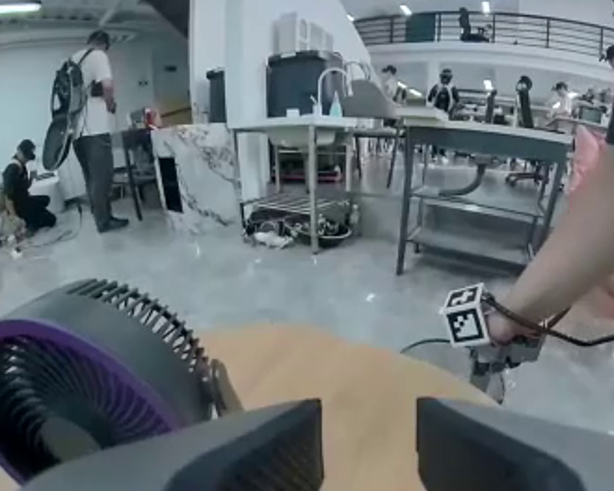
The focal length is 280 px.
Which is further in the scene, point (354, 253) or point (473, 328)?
point (354, 253)

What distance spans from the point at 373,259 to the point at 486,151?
851mm

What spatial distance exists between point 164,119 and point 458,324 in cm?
321.6

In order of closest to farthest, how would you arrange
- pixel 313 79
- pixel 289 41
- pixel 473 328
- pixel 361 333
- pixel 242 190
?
pixel 473 328
pixel 361 333
pixel 313 79
pixel 242 190
pixel 289 41

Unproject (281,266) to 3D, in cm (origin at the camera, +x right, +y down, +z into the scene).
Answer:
(-14.0, 11.7, 155.8)

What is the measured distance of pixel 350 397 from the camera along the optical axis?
268 millimetres

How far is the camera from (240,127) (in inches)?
67.32

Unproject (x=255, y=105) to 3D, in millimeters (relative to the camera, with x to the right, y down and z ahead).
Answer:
(-409, -1060, 2044)

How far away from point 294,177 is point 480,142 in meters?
1.49

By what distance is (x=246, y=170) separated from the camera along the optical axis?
212.8 cm

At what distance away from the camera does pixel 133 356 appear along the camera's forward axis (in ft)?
0.43

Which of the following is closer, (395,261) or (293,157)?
(395,261)

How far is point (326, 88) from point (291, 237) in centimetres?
100.9

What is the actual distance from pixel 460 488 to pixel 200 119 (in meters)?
3.09

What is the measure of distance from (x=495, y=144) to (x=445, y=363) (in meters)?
0.87

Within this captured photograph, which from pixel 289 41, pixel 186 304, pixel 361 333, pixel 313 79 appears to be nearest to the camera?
pixel 361 333

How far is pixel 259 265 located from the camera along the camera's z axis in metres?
1.60

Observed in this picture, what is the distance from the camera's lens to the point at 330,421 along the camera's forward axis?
0.802 ft

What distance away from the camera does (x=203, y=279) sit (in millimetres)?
1472

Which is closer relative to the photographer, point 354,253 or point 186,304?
point 186,304

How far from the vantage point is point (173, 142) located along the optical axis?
1873mm

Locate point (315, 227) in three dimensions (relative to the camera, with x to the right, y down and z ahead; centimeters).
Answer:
(4.6, -10.2, 161.9)

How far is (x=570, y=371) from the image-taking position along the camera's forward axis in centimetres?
67.4
